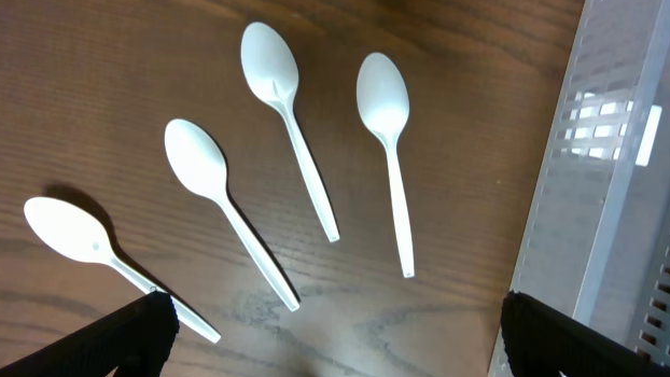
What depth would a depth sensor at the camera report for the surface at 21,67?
25.0 centimeters
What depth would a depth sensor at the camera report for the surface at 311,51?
25.3 centimeters
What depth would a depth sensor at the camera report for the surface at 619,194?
18.7 centimeters
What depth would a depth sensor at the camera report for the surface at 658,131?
26.3 centimeters
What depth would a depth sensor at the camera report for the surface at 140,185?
26.1 centimeters
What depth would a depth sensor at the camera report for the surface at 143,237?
26.6 centimeters
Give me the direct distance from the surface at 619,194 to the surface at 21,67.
39.6 centimeters
